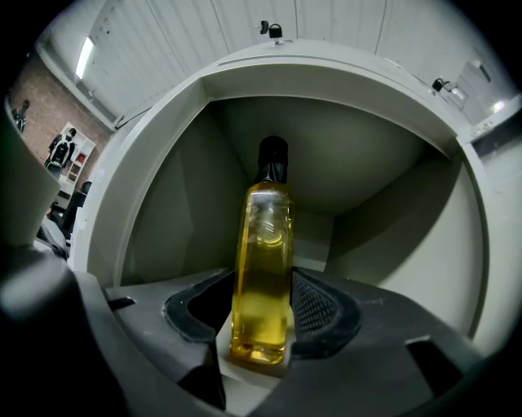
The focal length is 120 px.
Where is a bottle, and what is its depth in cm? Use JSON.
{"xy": [263, 261], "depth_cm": 8.4}
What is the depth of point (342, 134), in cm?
10.5
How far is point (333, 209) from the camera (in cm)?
32.9
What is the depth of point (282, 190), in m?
0.103
